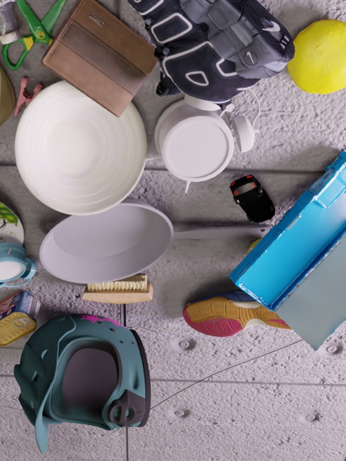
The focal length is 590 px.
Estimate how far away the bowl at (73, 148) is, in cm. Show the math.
Edges: (64, 80), (64, 214)
Actual size across the view ~ 17.7 cm
Size in pixels = 214 - 80 = 134 px
Depth = focal length * actual size / size in pixels = 590 * 17.7 / 134 = 77.9 cm
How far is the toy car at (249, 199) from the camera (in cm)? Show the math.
Edges: (239, 178), (266, 220)
Actual size across the view ~ 7.4 cm
Size in pixels = sqrt((266 - 239)**2 + (220 - 178)**2) = 50 px
Depth = focal length * actual size / size in pixels = 590 * 7.4 / 50 = 87.3 cm
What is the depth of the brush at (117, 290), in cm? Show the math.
Edges: (82, 299), (152, 285)
Actual size across the view ~ 11.9 cm
Size in pixels = sqrt((152 - 82)**2 + (299 - 285)**2) = 71 px
Depth = focal length * actual size / size in pixels = 590 * 11.9 / 71 = 98.9 cm
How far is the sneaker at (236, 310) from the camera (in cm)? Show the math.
Edges: (182, 312), (289, 328)
Actual size across the view ~ 18.2 cm
Size in pixels = sqrt((289 - 182)**2 + (328 - 312)**2) = 108 px
Depth = focal length * actual size / size in pixels = 590 * 18.2 / 108 = 99.4 cm
